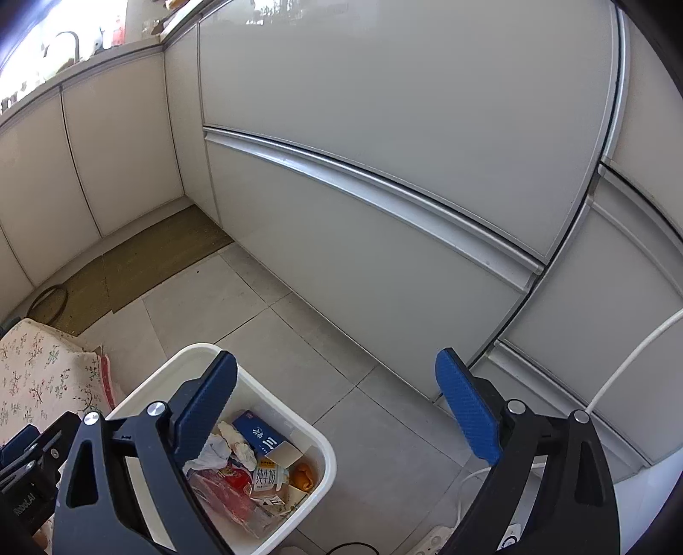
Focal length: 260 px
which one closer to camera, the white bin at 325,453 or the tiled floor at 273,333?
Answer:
The white bin.
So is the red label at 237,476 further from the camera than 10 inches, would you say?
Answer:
Yes.
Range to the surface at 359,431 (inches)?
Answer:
About 18.0 inches.
